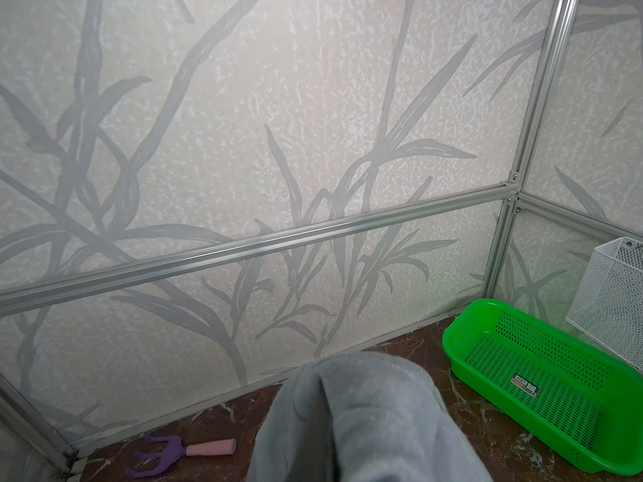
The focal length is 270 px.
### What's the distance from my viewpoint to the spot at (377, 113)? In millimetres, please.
It's 542 millimetres away.

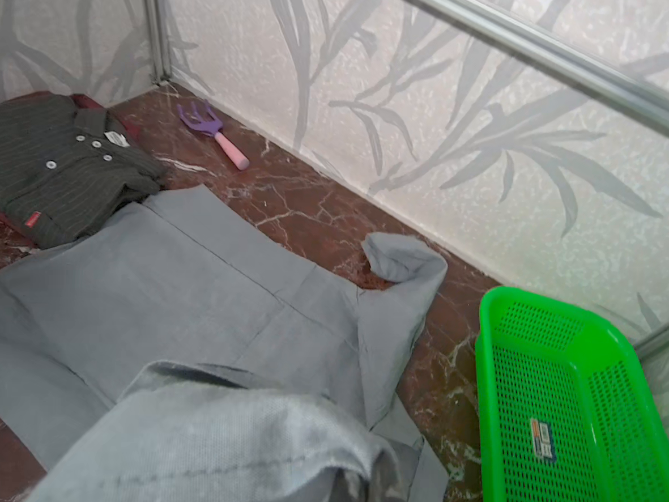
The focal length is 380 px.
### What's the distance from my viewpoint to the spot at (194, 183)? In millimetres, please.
It's 749 millimetres away.

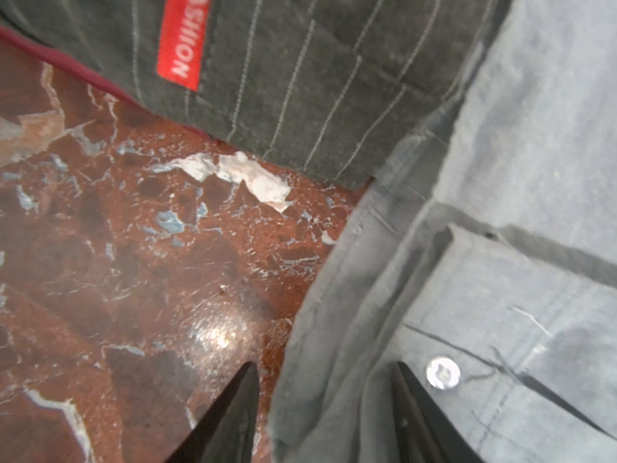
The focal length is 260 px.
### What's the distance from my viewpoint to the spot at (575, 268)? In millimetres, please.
It's 90 millimetres away.

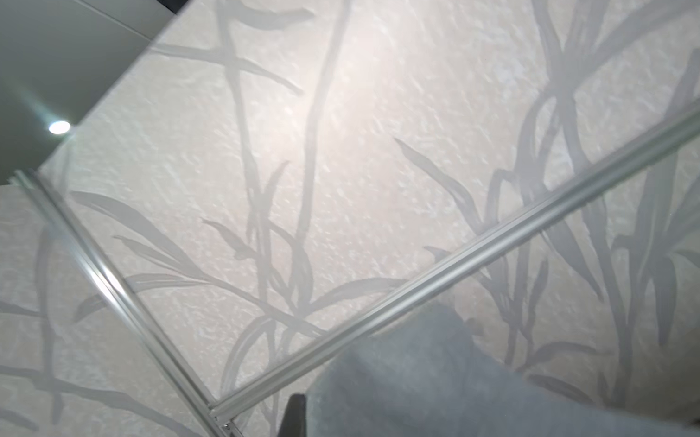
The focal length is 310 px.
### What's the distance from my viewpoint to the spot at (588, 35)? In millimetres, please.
It's 489 millimetres away.

